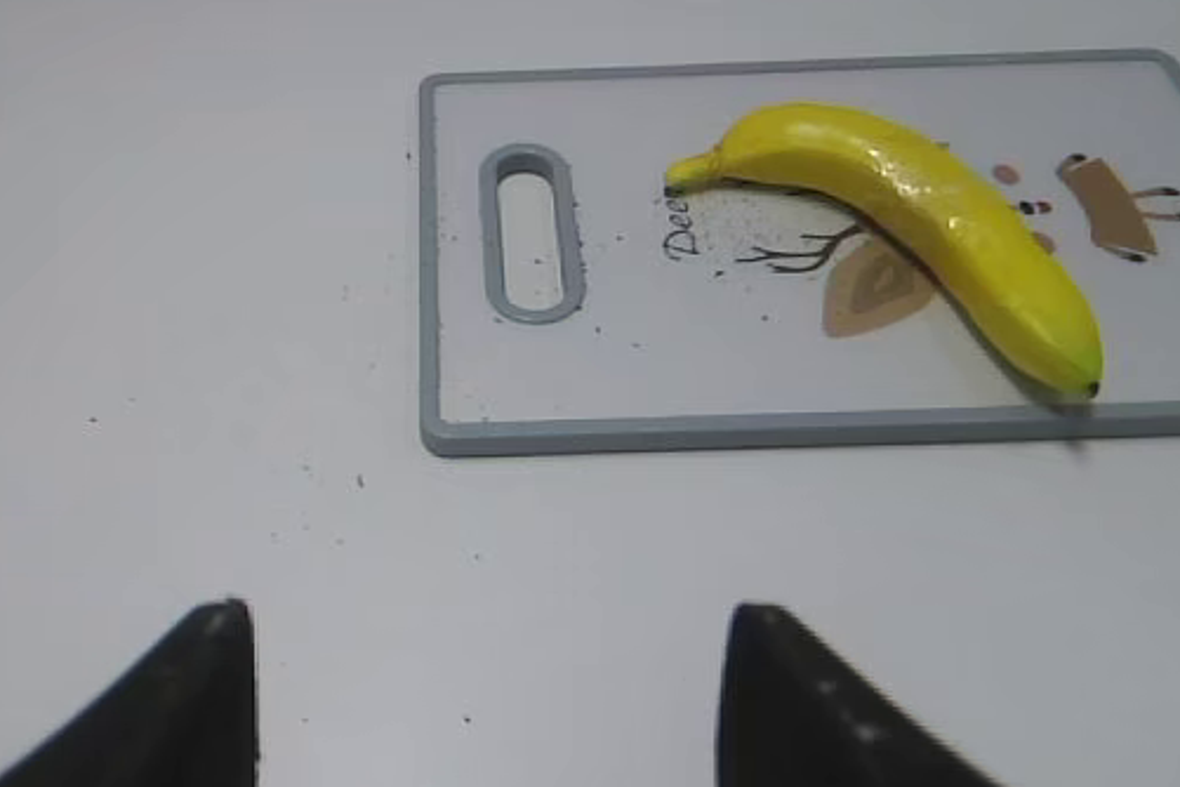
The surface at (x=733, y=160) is 2.1 centimeters above the tabletop.
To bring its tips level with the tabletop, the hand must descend 22.7 centimeters.
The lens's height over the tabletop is 33.9 centimeters.
